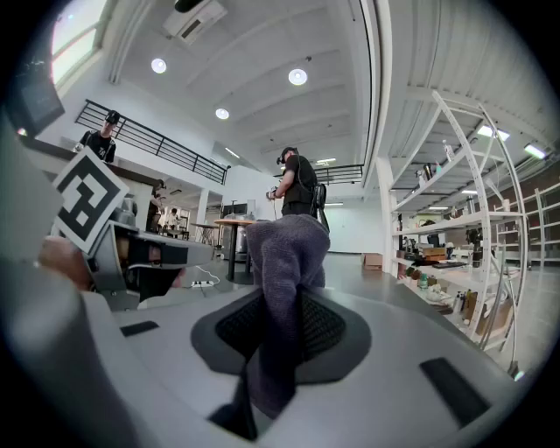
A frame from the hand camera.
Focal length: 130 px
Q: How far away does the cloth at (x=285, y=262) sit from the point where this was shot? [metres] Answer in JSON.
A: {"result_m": 0.089}
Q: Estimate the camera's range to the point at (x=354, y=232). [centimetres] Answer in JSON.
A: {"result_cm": 520.2}
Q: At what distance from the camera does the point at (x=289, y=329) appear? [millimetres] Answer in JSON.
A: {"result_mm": 79}
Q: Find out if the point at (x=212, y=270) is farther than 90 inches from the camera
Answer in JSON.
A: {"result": false}
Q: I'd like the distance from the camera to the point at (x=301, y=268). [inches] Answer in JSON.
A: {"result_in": 3.8}
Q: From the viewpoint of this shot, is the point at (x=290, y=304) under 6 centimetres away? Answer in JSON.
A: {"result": false}
